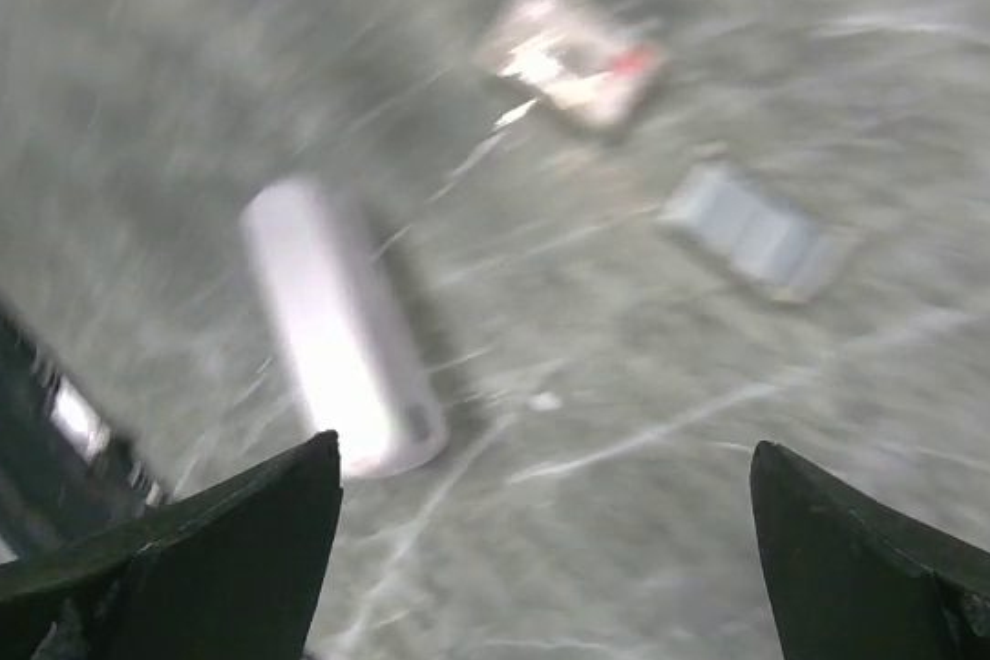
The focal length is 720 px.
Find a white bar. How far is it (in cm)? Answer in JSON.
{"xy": [358, 373], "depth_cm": 23.3}
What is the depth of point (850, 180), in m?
0.258
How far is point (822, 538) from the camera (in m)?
0.107
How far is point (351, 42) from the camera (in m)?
0.277
